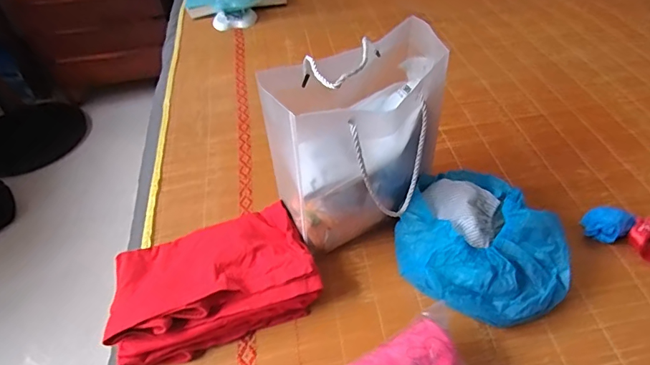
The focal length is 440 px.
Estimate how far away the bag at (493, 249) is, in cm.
55.1
